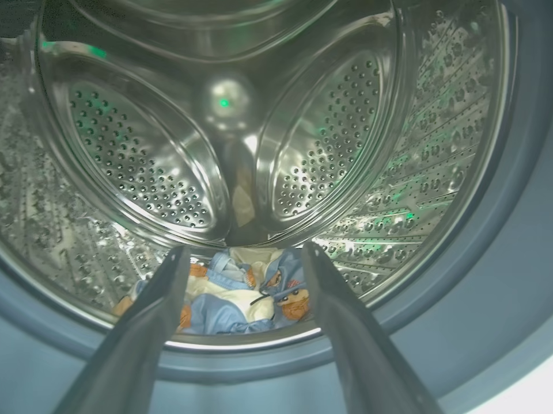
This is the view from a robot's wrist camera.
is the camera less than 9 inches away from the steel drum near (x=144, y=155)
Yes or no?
no
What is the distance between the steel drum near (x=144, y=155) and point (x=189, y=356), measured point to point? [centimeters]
30.6 centimeters
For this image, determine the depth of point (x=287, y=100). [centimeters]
39.4 centimeters
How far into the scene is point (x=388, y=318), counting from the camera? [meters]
0.194 meters
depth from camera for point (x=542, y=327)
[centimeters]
12.4 centimeters
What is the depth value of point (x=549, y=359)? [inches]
5.6 inches
